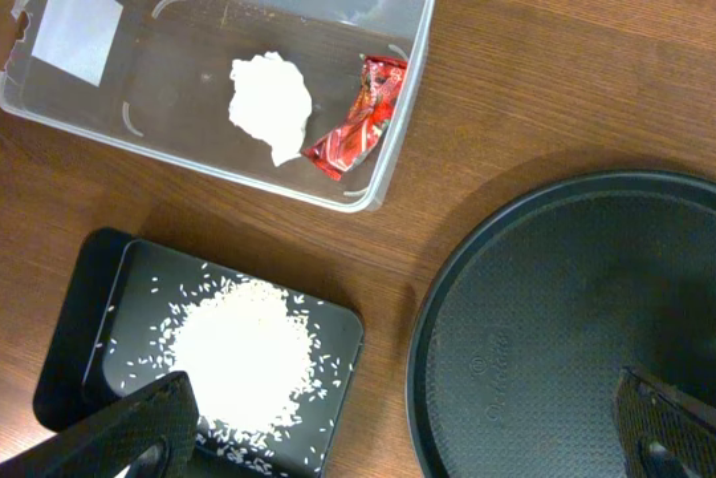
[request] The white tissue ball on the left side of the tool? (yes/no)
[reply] yes
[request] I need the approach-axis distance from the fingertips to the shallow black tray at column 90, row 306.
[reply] 26.5 cm
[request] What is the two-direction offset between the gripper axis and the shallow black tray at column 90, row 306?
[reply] 30.3 cm to the left, 16.2 cm down
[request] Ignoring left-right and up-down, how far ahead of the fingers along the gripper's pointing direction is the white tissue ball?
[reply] 33.1 cm
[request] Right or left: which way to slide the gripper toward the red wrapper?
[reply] left
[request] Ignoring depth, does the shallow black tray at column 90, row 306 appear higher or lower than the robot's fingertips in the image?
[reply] higher
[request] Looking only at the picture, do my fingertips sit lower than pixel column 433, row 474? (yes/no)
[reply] no
